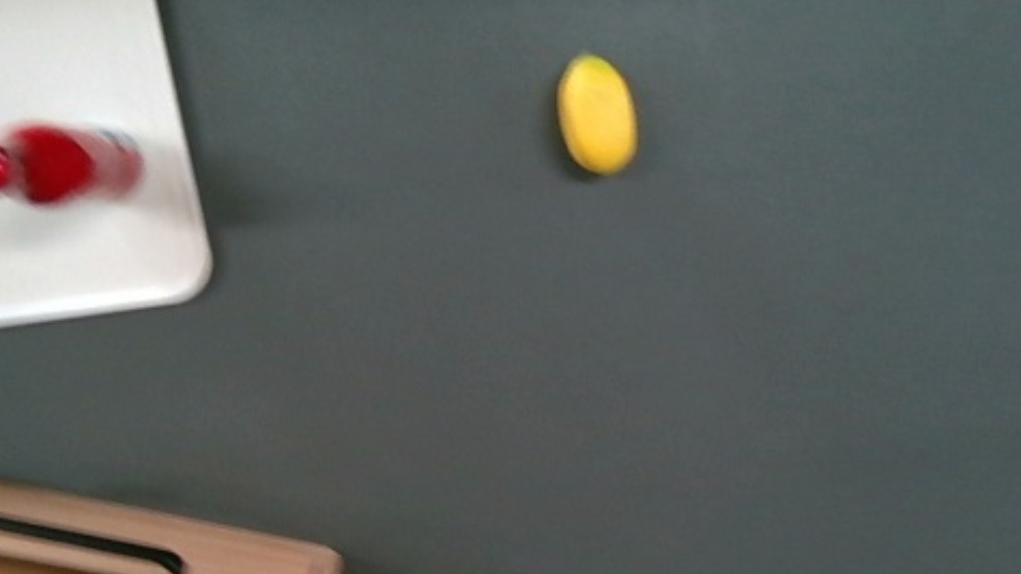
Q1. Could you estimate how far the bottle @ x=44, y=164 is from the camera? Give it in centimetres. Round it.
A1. Somewhere near 47 cm.

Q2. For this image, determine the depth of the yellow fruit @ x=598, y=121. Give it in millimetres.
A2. It's about 593 mm away.

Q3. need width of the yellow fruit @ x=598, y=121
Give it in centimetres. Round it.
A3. Around 6 cm across.

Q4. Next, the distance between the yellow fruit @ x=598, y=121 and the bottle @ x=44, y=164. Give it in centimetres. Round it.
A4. ~35 cm

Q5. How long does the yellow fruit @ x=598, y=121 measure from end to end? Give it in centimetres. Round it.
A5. Estimated 9 cm.

